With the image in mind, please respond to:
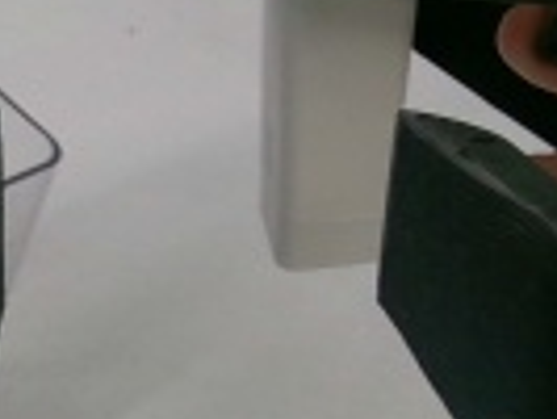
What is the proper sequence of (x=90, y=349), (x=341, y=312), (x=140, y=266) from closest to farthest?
(x=90, y=349), (x=140, y=266), (x=341, y=312)

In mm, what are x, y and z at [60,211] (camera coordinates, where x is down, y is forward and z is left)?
(1, 327, 80)

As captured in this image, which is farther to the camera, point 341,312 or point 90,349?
point 341,312

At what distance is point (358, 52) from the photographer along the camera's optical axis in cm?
12.9

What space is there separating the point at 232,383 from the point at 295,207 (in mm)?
169

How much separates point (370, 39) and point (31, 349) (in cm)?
18.7

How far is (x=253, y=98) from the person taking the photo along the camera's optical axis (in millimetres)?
432

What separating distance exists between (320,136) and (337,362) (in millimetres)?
204

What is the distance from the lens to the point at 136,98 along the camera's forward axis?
1.292 ft

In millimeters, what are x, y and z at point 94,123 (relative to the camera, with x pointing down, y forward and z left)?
(-35, 370, 77)

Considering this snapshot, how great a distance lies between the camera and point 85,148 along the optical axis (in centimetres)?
35.6

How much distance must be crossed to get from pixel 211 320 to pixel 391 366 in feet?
0.227

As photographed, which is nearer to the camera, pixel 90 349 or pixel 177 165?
pixel 90 349

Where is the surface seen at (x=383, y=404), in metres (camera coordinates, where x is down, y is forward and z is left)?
(0.067, 0.326, -0.035)

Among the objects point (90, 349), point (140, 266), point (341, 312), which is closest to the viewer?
point (90, 349)

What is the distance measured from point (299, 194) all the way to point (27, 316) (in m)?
0.170

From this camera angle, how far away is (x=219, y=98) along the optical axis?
420 millimetres

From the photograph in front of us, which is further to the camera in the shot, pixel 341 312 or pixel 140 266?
pixel 341 312

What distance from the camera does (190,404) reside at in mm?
290

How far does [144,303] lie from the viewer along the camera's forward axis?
1.026 ft

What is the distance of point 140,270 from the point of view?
32.2cm

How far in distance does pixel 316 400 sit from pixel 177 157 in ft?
0.393

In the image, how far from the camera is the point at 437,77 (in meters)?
0.516
